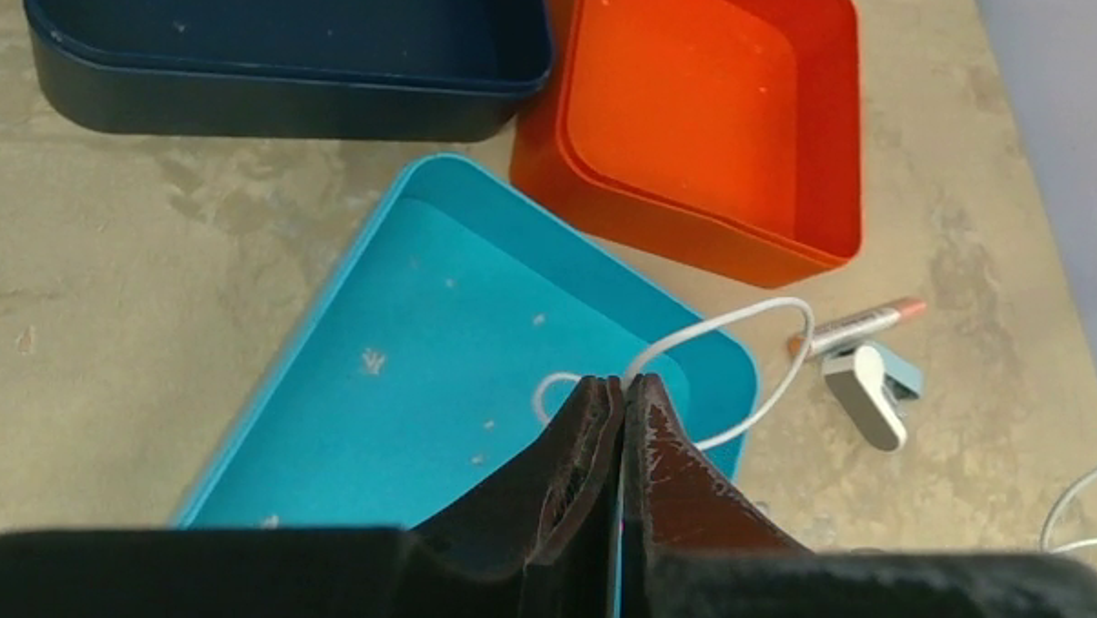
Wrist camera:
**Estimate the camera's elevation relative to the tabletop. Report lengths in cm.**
Approx. 33.5 cm

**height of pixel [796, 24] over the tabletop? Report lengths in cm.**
Approx. 1.7 cm

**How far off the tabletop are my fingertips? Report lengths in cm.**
Approx. 20.7 cm

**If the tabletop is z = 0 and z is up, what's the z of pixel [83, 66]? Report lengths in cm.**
Approx. 5.0 cm

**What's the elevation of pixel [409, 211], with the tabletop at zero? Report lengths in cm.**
Approx. 0.0 cm

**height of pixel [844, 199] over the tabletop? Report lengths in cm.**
Approx. 4.7 cm

